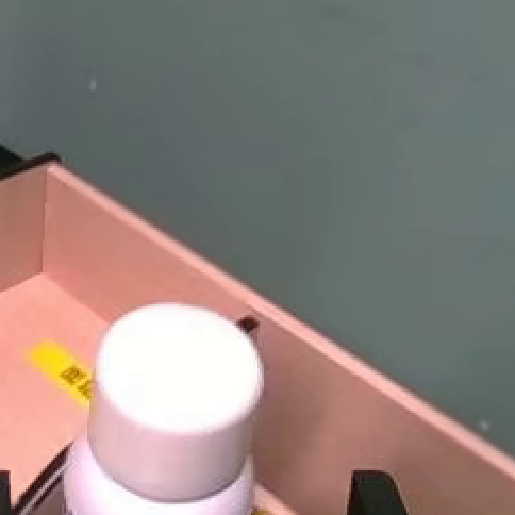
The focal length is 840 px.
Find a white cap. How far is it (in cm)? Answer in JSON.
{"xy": [177, 369], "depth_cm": 16.7}
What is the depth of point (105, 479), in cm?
17.6
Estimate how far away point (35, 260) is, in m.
0.348
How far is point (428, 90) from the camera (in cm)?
36.4
